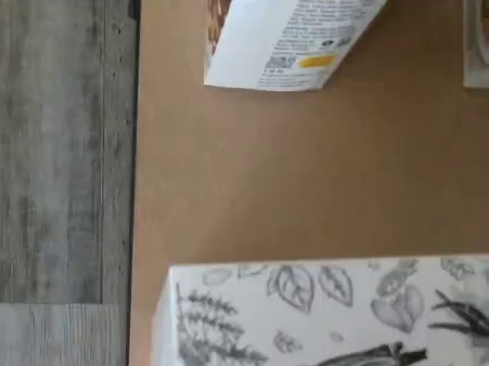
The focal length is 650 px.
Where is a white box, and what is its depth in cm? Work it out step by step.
Pixel: (283, 46)
Opposite edges: (206, 45), (352, 45)
Size in pixels = 352 - 206 = 146 px
Real size: about 6.1 cm
Depth = focal length * real size / size in pixels = 650 * 6.1 / 146 = 27.2 cm
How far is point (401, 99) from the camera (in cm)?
32.0
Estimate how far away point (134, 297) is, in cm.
30.6
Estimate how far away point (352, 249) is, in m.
0.310
